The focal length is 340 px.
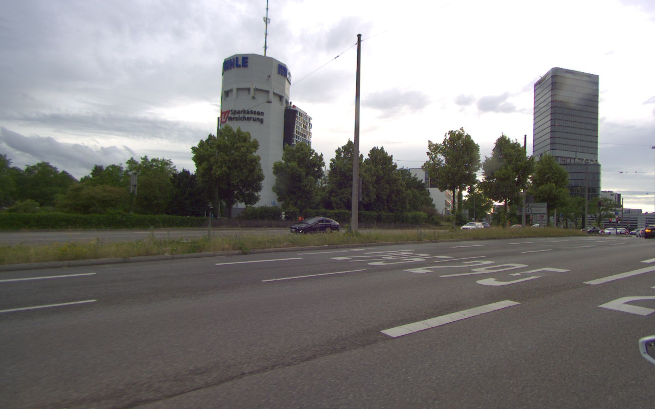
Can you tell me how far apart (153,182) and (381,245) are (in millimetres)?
24277

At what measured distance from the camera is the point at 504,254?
44.2ft

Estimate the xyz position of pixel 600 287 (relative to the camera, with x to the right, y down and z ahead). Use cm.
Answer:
(556, 158, 691)

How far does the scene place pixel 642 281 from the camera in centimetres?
759

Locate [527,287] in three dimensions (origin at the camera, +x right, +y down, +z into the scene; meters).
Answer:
(4.02, 1.58, 6.83)

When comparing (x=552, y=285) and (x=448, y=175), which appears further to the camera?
(x=448, y=175)

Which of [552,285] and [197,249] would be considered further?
[197,249]

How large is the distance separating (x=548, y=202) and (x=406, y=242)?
32.1 meters

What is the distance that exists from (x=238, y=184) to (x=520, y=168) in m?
28.7

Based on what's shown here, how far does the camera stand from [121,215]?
2829cm

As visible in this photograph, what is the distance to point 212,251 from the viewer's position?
12.8 metres

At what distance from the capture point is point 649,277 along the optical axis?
801cm

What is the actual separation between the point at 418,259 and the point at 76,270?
1000cm

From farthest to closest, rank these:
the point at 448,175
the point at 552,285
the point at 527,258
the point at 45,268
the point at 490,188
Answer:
1. the point at 490,188
2. the point at 448,175
3. the point at 527,258
4. the point at 45,268
5. the point at 552,285

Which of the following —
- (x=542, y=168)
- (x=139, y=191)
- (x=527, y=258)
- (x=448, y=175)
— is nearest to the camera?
(x=527, y=258)

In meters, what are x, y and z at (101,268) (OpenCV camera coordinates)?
(-6.18, 1.61, 9.09)

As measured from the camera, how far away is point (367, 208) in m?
62.3

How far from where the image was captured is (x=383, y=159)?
57.4m

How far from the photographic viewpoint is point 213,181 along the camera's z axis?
117 feet

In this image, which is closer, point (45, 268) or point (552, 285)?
point (552, 285)

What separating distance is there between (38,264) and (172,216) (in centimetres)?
2256

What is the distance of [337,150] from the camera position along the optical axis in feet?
174

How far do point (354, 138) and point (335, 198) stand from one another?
96.8 ft
